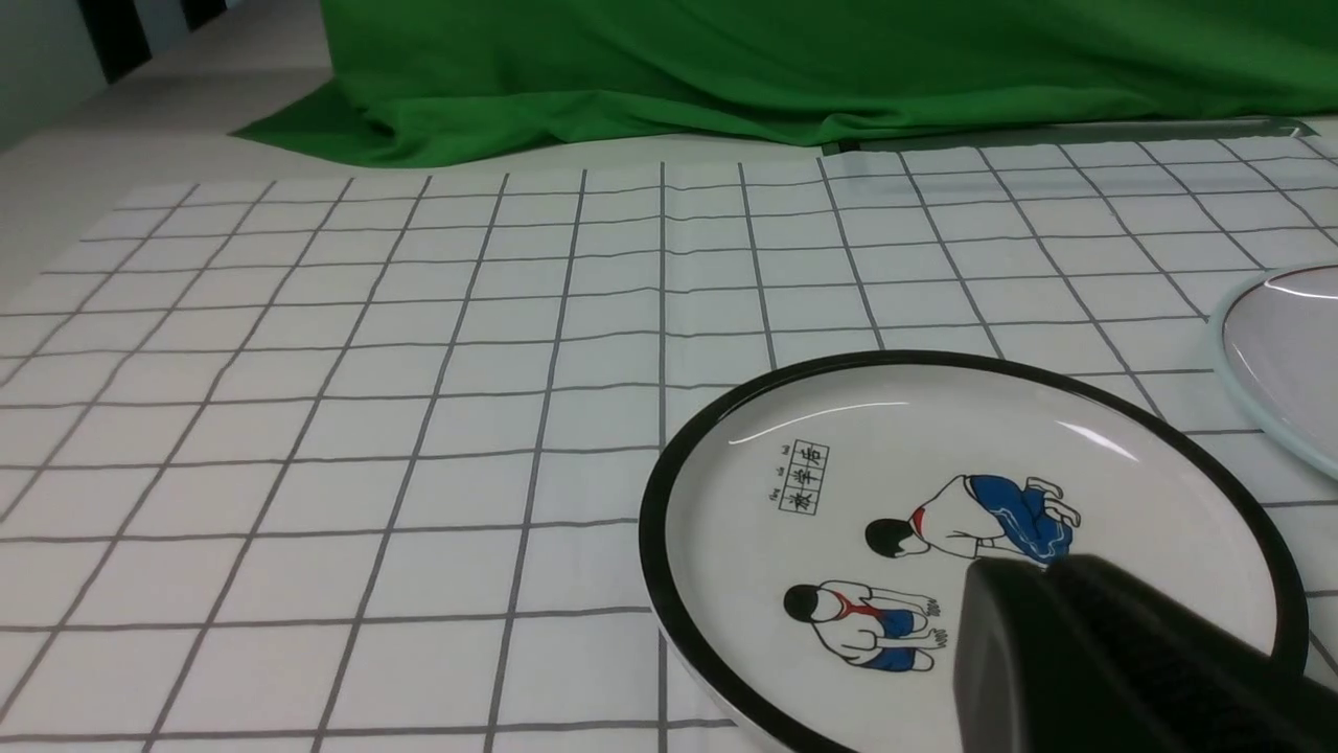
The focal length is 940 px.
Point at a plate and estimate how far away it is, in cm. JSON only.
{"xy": [880, 466], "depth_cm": 33.2}
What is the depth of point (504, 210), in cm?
52.9
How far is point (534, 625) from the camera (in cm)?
28.7
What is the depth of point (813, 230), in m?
0.495
